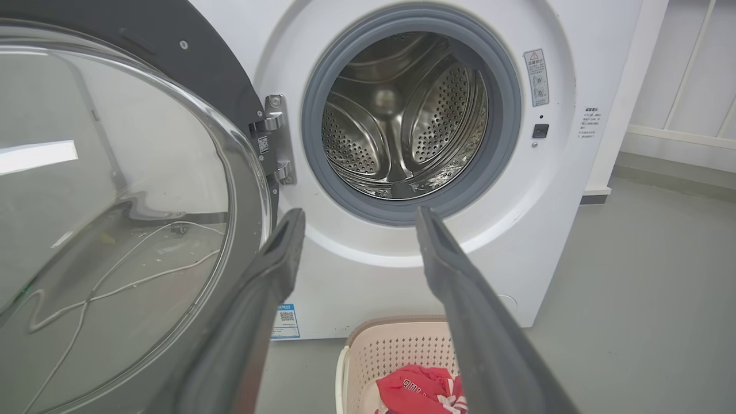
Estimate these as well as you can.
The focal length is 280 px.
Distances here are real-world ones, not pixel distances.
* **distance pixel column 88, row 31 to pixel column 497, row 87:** 46.1 cm
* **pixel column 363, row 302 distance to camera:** 57.9 cm
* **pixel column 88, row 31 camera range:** 20.1 cm
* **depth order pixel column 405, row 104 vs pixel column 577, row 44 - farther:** Pixel column 405, row 104
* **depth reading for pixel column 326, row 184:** 47.7 cm
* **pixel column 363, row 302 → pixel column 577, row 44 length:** 55.4 cm
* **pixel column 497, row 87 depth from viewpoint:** 41.5 cm
